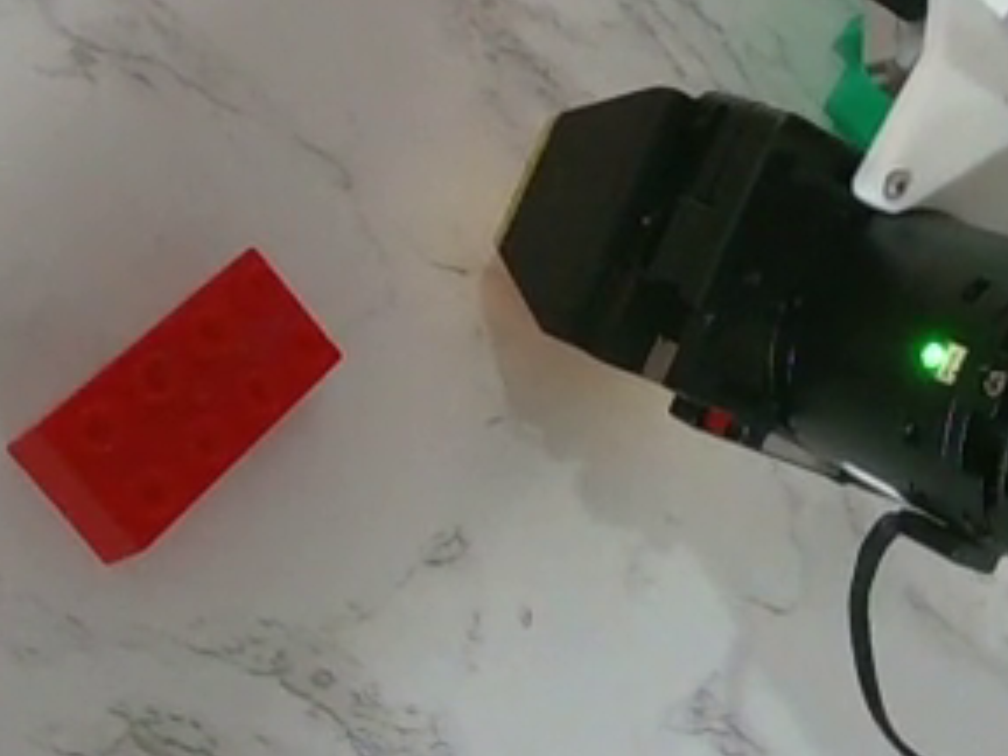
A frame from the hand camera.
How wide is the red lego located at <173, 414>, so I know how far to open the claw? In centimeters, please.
3.0 centimeters.

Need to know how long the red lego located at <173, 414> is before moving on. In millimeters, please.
64 millimeters.

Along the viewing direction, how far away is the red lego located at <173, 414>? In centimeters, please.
27.1 centimeters.

